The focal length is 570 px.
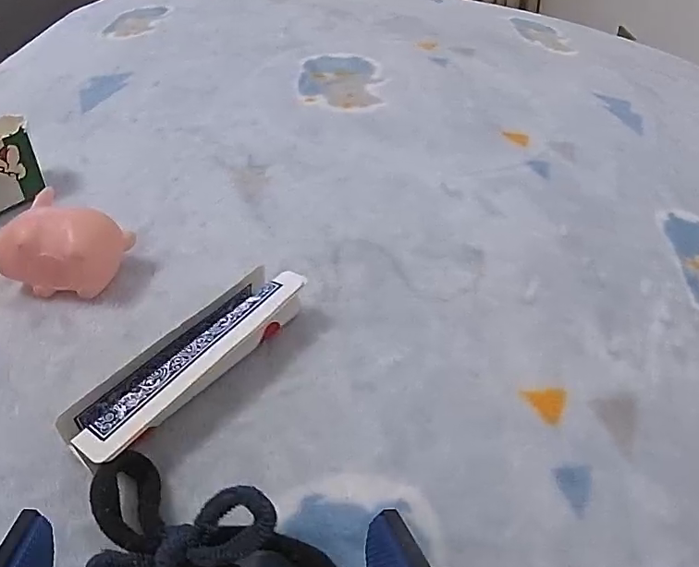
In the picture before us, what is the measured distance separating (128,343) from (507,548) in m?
0.136

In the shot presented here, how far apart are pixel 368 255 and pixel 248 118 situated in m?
0.122

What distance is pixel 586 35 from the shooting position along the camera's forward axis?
0.483m

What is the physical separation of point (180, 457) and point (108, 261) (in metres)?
0.078

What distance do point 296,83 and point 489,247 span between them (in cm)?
16.7

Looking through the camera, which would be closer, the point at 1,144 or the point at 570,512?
the point at 570,512

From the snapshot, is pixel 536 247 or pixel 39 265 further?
pixel 536 247

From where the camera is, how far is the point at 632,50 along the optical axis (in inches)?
18.93

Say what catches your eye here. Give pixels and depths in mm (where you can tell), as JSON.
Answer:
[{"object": "flat card box", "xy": [190, 363], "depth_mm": 157}, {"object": "blanket-covered bench", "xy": [484, 205], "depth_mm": 251}, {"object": "black hair tie", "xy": [206, 549]}]

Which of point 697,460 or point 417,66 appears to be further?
point 417,66

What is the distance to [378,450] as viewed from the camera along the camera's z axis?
0.160 metres

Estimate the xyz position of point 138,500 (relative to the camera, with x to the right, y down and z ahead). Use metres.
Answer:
(-0.056, 0.058, 0.137)

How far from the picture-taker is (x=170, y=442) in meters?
0.154

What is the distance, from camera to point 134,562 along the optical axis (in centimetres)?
11.8

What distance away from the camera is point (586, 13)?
4.145ft

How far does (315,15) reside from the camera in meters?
0.430

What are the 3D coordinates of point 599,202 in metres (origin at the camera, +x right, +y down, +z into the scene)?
(0.127, -0.045, 0.266)

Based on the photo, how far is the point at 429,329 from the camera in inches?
7.68
